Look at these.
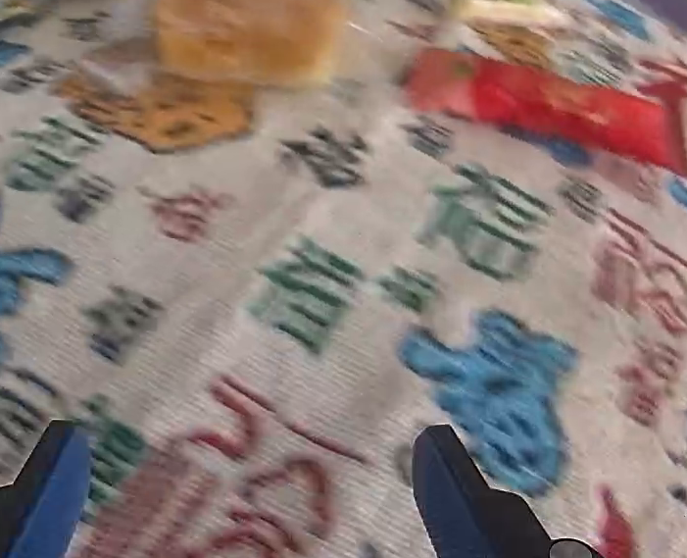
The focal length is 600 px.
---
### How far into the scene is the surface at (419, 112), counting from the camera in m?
0.257

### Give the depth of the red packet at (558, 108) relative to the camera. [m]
0.241

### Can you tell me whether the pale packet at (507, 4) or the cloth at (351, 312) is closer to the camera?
cloth

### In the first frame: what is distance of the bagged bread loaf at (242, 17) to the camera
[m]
0.200

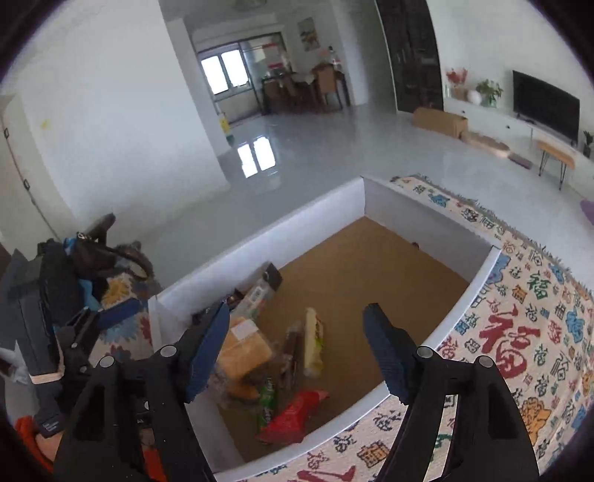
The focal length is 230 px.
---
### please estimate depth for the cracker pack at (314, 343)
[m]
0.307

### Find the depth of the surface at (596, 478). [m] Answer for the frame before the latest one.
0.167

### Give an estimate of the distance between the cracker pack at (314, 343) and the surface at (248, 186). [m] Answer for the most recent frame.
1.882

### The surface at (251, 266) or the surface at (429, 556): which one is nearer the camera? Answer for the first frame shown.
surface at (429, 556)

